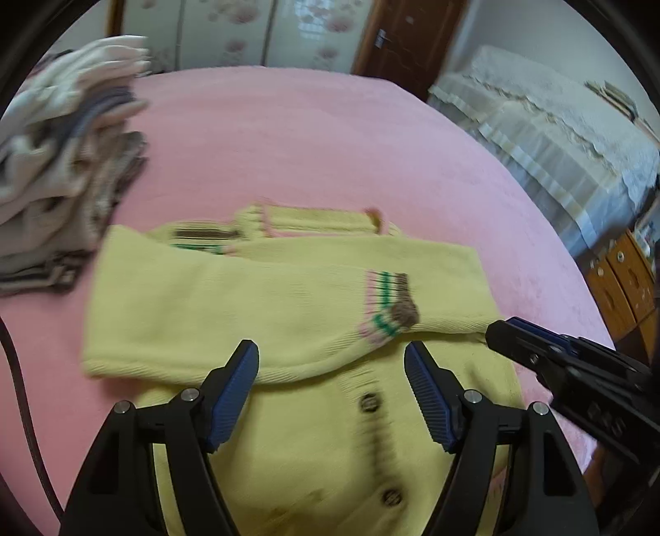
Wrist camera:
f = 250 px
Q1. Pixel (500, 119) vs pixel (298, 459): how much deeper into the scene is the first? Tell me briefly.
A1. Pixel (500, 119) sits deeper in the scene than pixel (298, 459), by 79.5cm.

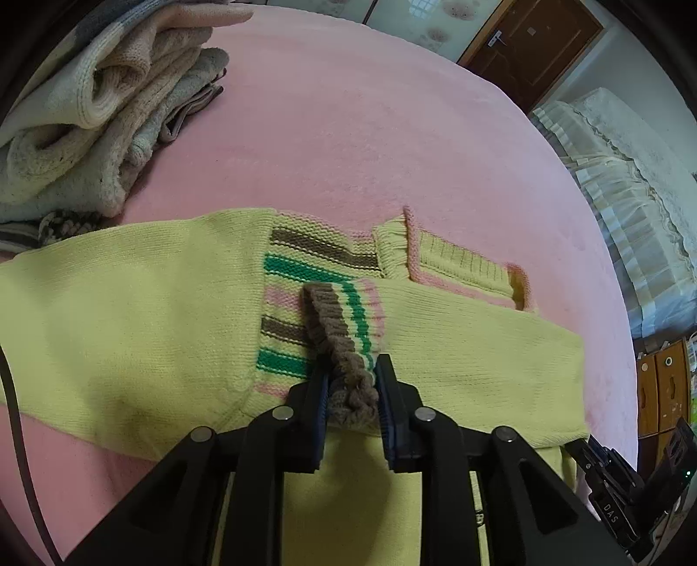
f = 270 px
Q2. Pixel (505, 275) vs pixel (454, 428): how much deeper into the scene is the first? Tell me briefly.
A2. Pixel (505, 275) sits deeper in the scene than pixel (454, 428), by 11.0cm.

